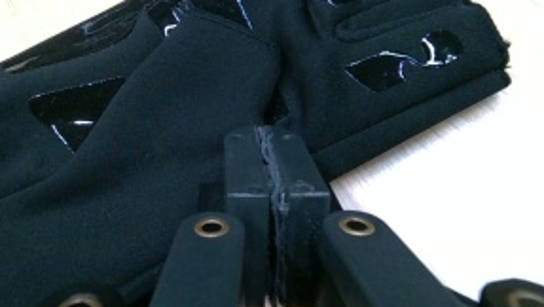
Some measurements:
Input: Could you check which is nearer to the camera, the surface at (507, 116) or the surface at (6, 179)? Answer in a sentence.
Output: Checking the surface at (507, 116) against the surface at (6, 179), the one with less depth is the surface at (6, 179).
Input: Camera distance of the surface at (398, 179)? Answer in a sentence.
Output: The photo places the surface at (398, 179) at a depth of 119 mm.
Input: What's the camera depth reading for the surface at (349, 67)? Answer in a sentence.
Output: The surface at (349, 67) appears at a camera distance of 110 mm.
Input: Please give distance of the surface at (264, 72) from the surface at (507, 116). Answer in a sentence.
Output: The vector from the surface at (264, 72) to the surface at (507, 116) has a length of 70 mm.
